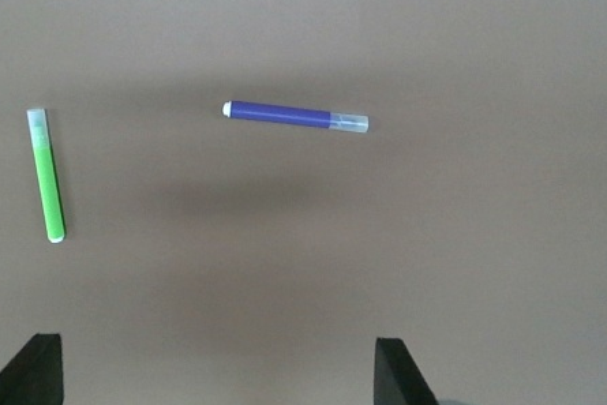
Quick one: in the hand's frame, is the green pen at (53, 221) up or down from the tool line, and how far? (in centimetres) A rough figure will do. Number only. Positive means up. -4
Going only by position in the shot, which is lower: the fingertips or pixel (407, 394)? pixel (407, 394)
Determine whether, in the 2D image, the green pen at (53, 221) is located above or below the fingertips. above
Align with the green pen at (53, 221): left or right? left
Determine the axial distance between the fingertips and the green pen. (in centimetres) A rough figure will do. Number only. 34
